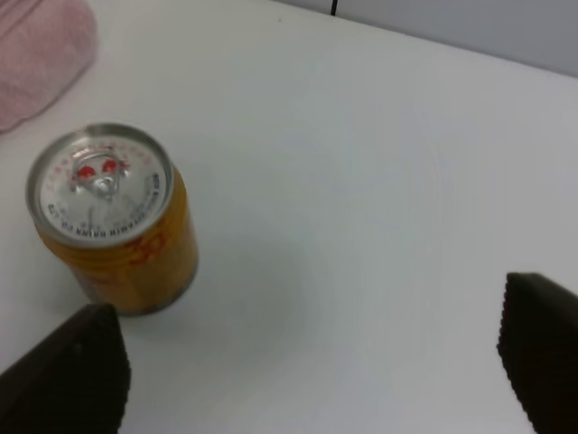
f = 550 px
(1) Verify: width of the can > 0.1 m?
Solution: No
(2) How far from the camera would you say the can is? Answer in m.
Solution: 0.223 m
